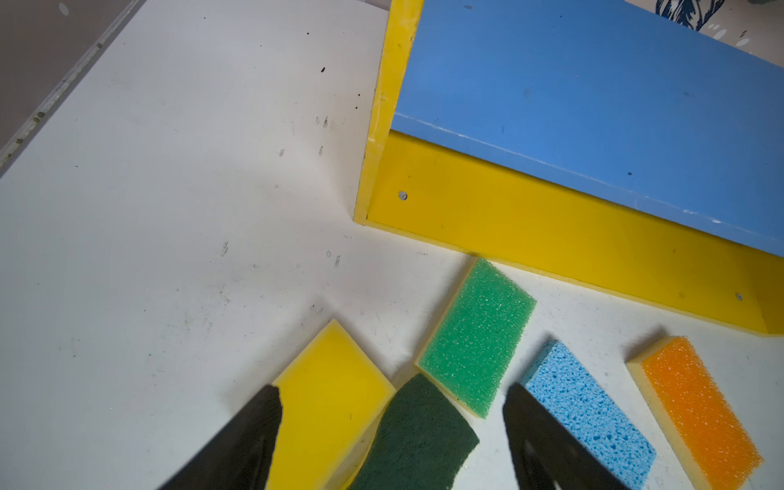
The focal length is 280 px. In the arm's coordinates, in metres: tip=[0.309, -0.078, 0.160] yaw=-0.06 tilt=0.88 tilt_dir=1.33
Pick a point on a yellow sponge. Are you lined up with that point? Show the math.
Yellow sponge: at (336, 390)
Going straight down, the gripper lands at: (353, 379)
Offset right in the picture ≈ -0.013 m
Offset up in the picture ≈ -0.007 m
Picture right, in the arm's axes = (cos(yaw), sin(yaw)) = (cos(-0.06), sin(-0.06)) = (0.998, -0.060)
Picture up, in the arm's axes = (-sin(yaw), cos(yaw)) = (0.060, 0.998)
Move = offset right · picture right + offset up · picture up = -0.013 · (0.998, -0.060) + (-0.007) · (0.060, 0.998) = (-0.013, -0.006) m
New position = tip + move = (0.309, -0.078) + (-0.013, -0.006) = (0.296, -0.084) m
Distance to move = √((-0.013)² + (-0.006)²) = 0.014 m
Lined up (within 0.02 m)? 0.014 < 0.02, so yes
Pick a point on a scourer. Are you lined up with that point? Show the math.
Scourer: at (466, 354)
Going straight down, the gripper lands at: (353, 379)
Offset right in the picture ≈ 0.096 m
Offset up in the picture ≈ 0.015 m
Picture right, in the arm's axes = (cos(yaw), sin(yaw)) = (cos(-0.06), sin(-0.06)) = (0.998, -0.060)
Picture up, in the arm's axes = (-sin(yaw), cos(yaw)) = (0.060, 0.998)
Move = offset right · picture right + offset up · picture up = 0.096 · (0.998, -0.060) + 0.015 · (0.060, 0.998) = (0.097, 0.009) m
New position = tip + move = (0.309, -0.078) + (0.097, 0.009) = (0.406, -0.069) m
Distance to move = √(0.097² + 0.009²) = 0.097 m
Lined up (within 0.02 m)? 0.097 ≥ 0.02, so no
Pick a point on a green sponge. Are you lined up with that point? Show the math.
Green sponge: at (426, 439)
Going straight down, the gripper lands at: (353, 379)
Offset right in the picture ≈ 0.055 m
Offset up in the picture ≈ -0.040 m
Picture right, in the arm's axes = (cos(yaw), sin(yaw)) = (cos(-0.06), sin(-0.06)) = (0.998, -0.060)
Picture up, in the arm's axes = (-sin(yaw), cos(yaw)) = (0.060, 0.998)
Move = offset right · picture right + offset up · picture up = 0.055 · (0.998, -0.060) + (-0.040) · (0.060, 0.998) = (0.052, -0.043) m
New position = tip + move = (0.309, -0.078) + (0.052, -0.043) = (0.361, -0.121) m
Distance to move = √(0.052² + (-0.043)²) = 0.067 m
Lined up (within 0.02 m)? 0.067 ≥ 0.02, so no
